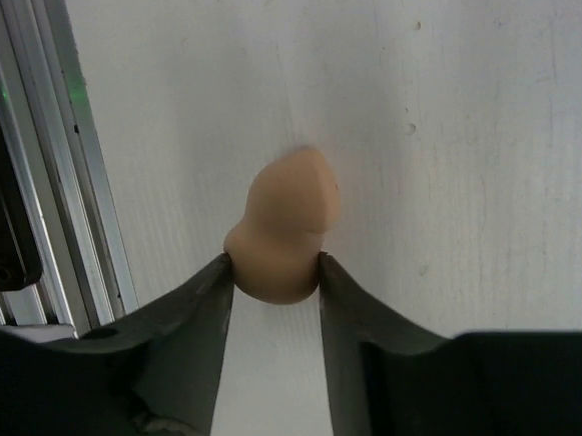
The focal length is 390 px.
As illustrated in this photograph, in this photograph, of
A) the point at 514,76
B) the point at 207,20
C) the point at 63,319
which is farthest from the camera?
the point at 63,319

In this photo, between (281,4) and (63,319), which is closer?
(281,4)

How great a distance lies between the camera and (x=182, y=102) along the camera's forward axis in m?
0.158

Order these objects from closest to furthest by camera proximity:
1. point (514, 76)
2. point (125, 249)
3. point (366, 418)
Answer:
point (366, 418) < point (514, 76) < point (125, 249)

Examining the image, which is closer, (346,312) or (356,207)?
(346,312)

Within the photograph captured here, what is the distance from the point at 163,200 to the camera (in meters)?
0.172

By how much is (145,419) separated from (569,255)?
0.142 m

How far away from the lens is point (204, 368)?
98 millimetres

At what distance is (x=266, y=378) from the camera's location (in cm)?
18.0

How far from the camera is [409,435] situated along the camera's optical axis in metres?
0.047

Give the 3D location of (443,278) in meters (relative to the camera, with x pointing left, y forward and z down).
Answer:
(-0.058, 0.148, 0.023)

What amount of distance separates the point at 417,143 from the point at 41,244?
0.186 metres

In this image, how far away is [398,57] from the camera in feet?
0.441

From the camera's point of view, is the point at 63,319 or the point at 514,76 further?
the point at 63,319

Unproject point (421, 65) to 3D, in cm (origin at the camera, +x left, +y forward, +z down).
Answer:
(-4.4, 13.3, -5.2)

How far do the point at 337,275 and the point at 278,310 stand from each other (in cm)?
6.0

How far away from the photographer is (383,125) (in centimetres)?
14.1

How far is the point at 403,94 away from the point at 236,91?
62 mm

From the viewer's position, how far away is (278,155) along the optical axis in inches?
6.04

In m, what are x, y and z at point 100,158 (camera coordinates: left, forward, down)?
(0.086, 0.177, -0.027)

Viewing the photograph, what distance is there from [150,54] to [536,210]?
157mm

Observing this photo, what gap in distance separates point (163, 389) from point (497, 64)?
13.4 cm

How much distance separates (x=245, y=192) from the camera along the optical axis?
0.161 metres
